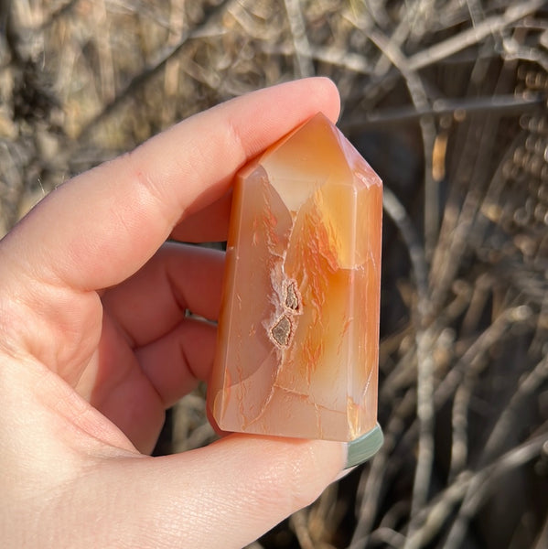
The estimated width of the carnelian agate tower is 0.033 m.
In the real world, the longest dimension of the carnelian agate tower is about 0.070 m.
The camera is separated from the carnelian agate tower by 0.183 m.
